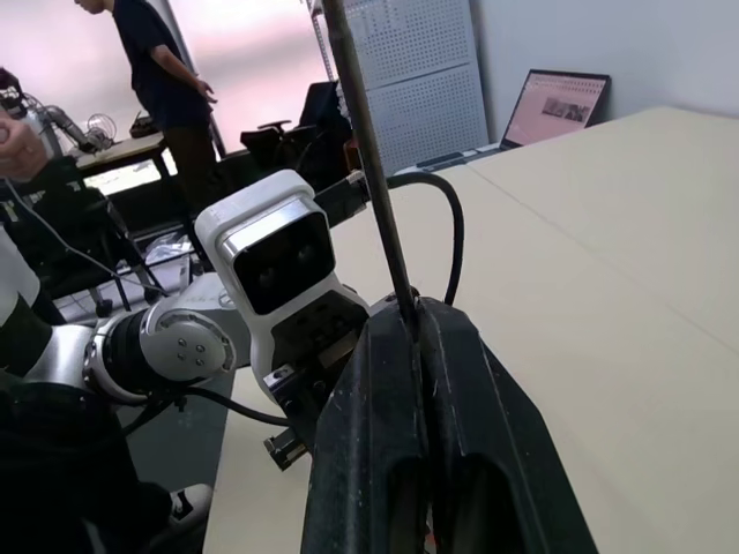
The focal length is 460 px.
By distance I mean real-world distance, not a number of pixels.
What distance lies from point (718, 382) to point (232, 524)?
0.327m

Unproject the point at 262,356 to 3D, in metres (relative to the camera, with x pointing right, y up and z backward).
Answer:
(-0.043, -0.033, -0.191)

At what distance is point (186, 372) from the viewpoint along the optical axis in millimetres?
267

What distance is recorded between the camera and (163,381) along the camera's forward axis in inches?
11.13

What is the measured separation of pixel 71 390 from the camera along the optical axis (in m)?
0.288

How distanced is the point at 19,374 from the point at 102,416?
5.6 centimetres

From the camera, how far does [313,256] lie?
18.0cm

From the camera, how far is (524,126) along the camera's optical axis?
106.9 cm

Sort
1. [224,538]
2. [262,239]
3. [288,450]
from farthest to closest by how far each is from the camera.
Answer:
1. [224,538]
2. [288,450]
3. [262,239]

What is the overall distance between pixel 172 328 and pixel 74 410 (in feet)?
0.345

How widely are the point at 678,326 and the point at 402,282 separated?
0.342 m

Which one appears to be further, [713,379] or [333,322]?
[713,379]

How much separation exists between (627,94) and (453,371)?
0.982m

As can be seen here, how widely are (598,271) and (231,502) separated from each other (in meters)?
0.367

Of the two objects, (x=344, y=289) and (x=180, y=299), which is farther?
(x=180, y=299)

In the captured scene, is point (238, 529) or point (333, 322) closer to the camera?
point (333, 322)

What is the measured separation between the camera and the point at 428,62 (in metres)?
1.292

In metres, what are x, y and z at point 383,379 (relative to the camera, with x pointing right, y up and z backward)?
(0.003, -0.015, -0.068)

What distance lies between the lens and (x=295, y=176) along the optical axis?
0.187 m

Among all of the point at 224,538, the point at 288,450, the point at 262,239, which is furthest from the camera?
the point at 224,538

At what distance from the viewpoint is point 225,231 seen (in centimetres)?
17.1

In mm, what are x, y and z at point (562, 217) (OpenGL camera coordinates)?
(232, 71, -530)

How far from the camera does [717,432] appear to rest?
10.32 inches
